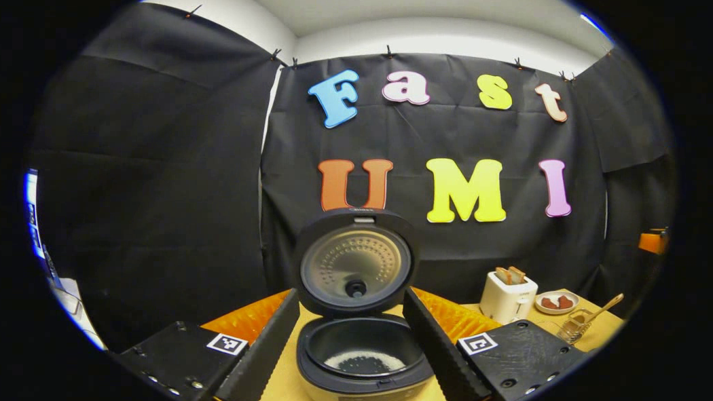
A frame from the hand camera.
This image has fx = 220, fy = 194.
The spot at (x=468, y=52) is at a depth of 82.1 cm.
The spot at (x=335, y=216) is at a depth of 31.9 cm.
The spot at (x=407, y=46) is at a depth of 92.8 cm.
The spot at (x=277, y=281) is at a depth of 92.1 cm.
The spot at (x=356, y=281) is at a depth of 38.1 cm.
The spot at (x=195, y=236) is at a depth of 64.7 cm.
